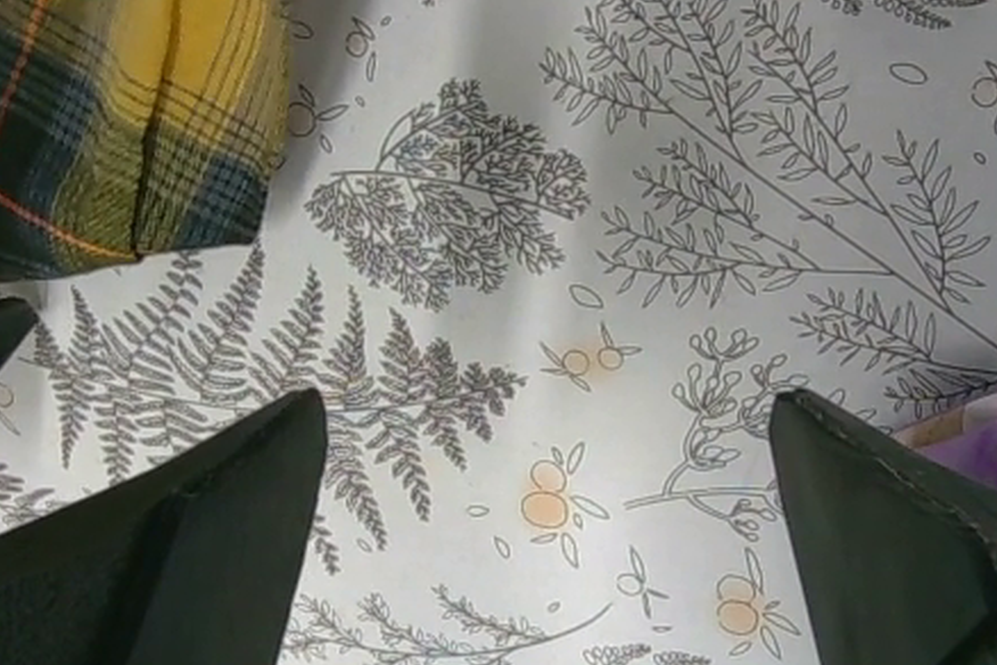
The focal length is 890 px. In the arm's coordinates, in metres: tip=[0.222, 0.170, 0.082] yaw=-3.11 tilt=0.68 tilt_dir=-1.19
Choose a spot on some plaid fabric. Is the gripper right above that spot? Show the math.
Plaid fabric: pixel (51, 53)
Spot straight below the gripper: (633, 295)
Gap right in the image ≈ -0.139 m
Gap up in the image ≈ 0.058 m
Image right, in the arm's axes = (cos(yaw), sin(yaw)) = (cos(-3.11), sin(-3.11)) = (-1.000, -0.032)
Image up, in the arm's axes = (-sin(yaw), cos(yaw)) = (0.032, -1.000)
Move = gap right · image right + gap up · image up = -0.139 · (-1.000, -0.032) + 0.058 · (0.032, -1.000) = (0.141, -0.054) m
New position = tip + move = (0.222, 0.170) + (0.141, -0.054) = (0.363, 0.116) m
Distance to move = √(0.141² + (-0.054)²) = 0.151 m
Lined up (within 0.02 m)? 0.151 ≥ 0.02, so no
